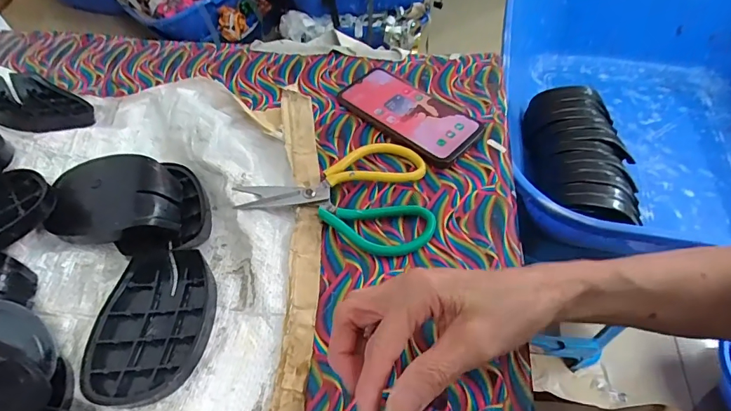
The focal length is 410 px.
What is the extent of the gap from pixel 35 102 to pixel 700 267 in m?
0.68

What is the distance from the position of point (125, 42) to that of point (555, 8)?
0.83 m

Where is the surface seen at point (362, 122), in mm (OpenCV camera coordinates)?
(-4, -96, 477)

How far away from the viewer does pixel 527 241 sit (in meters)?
0.65

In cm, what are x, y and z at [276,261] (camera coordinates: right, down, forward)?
(-7.9, 5.0, 36.3)

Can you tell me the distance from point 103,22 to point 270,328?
100.76 inches

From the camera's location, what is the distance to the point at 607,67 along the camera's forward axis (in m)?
0.89

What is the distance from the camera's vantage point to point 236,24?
1590 millimetres

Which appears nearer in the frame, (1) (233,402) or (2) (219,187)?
(1) (233,402)

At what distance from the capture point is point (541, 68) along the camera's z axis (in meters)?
0.88

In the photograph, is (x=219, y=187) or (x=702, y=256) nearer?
(x=702, y=256)

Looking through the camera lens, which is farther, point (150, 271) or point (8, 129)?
point (8, 129)

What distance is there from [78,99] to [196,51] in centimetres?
15.8

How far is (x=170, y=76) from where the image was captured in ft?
1.77

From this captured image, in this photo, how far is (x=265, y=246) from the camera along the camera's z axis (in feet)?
1.22

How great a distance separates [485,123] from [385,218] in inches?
6.70

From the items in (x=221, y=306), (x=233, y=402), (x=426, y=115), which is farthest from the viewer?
(x=426, y=115)

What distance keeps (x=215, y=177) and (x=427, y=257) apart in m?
0.23

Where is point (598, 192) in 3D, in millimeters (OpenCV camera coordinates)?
(325, -18, 578)

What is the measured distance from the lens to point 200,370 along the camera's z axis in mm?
320

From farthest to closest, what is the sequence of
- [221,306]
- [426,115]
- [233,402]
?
[426,115]
[221,306]
[233,402]

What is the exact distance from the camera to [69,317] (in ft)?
1.15

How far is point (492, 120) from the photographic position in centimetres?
46.7
